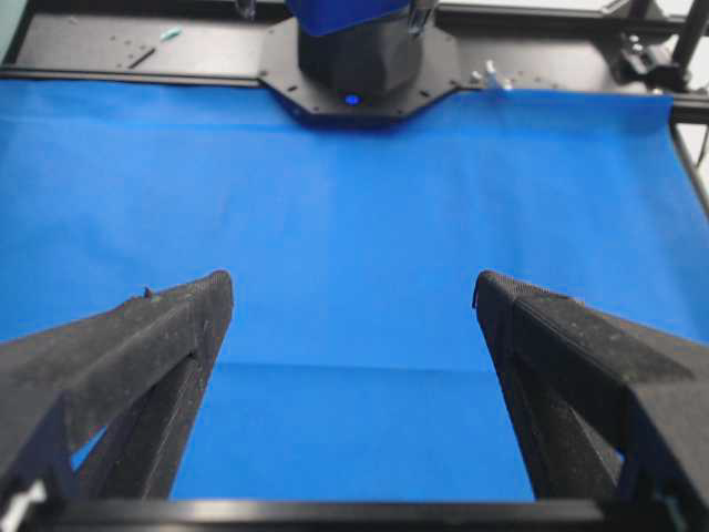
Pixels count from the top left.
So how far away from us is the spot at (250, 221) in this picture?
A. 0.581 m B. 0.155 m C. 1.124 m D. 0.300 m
A. 0.581 m
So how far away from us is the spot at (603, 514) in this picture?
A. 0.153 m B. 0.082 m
B. 0.082 m
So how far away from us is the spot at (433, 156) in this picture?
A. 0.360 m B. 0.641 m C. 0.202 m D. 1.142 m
B. 0.641 m
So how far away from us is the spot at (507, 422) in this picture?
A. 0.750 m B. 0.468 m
B. 0.468 m
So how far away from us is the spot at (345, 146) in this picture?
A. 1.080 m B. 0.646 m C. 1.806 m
B. 0.646 m
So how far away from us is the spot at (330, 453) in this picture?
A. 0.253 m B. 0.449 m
B. 0.449 m
